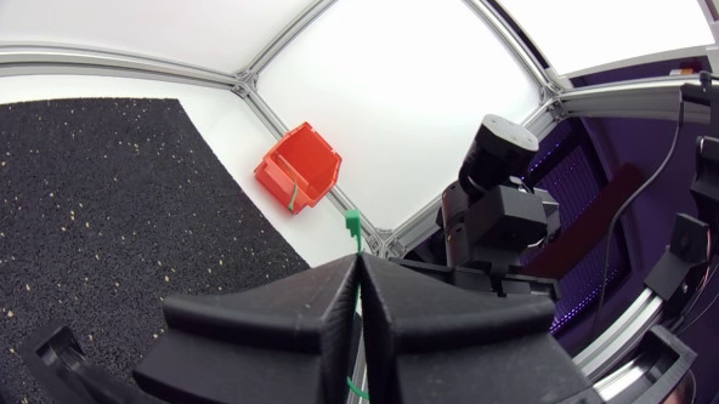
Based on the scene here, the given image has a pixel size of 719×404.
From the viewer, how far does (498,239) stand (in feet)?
0.595

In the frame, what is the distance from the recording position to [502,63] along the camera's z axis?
0.690 meters

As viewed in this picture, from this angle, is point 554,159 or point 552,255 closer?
point 552,255

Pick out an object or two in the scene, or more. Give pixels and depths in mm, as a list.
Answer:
- red box (299, 169): 732 mm

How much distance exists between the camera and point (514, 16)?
57.2 cm

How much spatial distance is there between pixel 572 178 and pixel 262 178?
2.884 meters

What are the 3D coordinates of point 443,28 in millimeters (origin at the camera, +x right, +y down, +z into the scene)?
(259, -521, 686)

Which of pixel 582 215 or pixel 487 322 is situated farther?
pixel 582 215

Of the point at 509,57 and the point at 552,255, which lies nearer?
the point at 509,57

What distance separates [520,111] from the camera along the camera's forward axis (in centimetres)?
72.2

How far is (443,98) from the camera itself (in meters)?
0.748

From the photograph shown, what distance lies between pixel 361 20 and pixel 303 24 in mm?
182

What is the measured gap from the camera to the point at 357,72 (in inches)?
29.89

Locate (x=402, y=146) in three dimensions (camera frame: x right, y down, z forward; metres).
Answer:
(0.129, -0.166, 0.803)

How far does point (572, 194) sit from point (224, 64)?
3054 millimetres

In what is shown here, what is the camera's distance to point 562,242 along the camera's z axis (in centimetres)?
192.7

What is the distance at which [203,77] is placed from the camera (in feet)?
1.910

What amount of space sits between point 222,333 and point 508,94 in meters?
0.901
